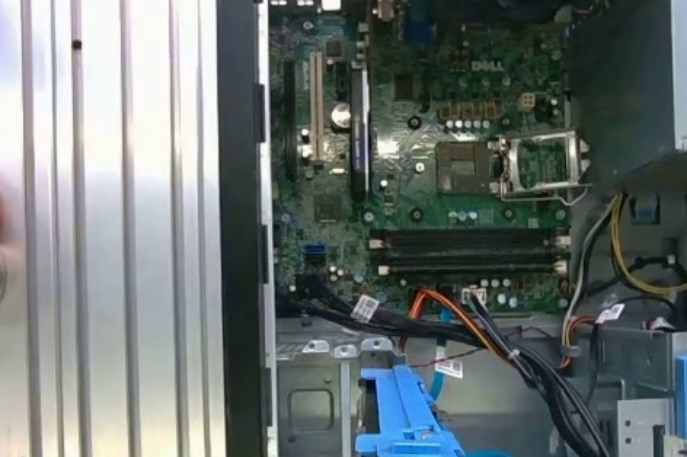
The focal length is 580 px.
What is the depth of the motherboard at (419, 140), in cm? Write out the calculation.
Physical span ≈ 20.9 cm
Endpoints: (419, 21), (419, 285)
Span in the image = 285 - 21 = 264 px
Distance = focal length × physical span / span in the image = 580 × 20.9 / 264 = 45.9 cm
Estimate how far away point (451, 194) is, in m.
0.468
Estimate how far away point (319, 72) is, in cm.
45.4
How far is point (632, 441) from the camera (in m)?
0.326
